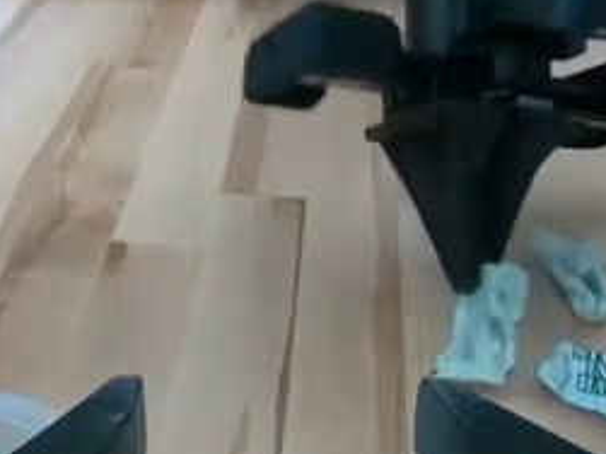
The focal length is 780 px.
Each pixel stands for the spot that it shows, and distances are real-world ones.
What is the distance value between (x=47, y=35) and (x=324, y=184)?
24.3 cm

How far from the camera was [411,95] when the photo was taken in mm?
318

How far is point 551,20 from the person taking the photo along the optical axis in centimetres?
27.5

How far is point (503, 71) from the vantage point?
31.7cm

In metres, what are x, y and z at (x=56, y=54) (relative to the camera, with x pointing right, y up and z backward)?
(-0.159, 0.111, -0.495)

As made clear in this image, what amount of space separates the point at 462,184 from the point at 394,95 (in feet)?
0.146

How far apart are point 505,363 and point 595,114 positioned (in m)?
0.124

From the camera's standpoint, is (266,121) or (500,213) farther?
(266,121)

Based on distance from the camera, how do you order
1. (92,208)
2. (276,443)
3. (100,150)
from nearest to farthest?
(276,443), (92,208), (100,150)

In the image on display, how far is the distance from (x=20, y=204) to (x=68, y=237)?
39 millimetres

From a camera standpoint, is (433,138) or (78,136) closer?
(433,138)

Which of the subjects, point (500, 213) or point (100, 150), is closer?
point (500, 213)

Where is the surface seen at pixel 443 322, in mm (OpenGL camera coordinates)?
(56, -39, -325)

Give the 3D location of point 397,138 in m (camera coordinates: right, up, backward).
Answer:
(0.038, 0.036, -0.333)

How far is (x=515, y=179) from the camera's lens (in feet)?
1.073

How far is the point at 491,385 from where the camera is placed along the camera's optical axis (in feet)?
0.980

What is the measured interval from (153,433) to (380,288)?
119mm

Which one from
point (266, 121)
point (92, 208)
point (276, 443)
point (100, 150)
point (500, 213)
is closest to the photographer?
point (276, 443)

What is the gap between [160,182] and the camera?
1.282ft

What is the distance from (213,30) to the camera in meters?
0.532

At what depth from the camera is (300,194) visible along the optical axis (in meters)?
0.389

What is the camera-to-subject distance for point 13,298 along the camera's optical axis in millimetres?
320

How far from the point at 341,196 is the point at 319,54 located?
12.2 cm
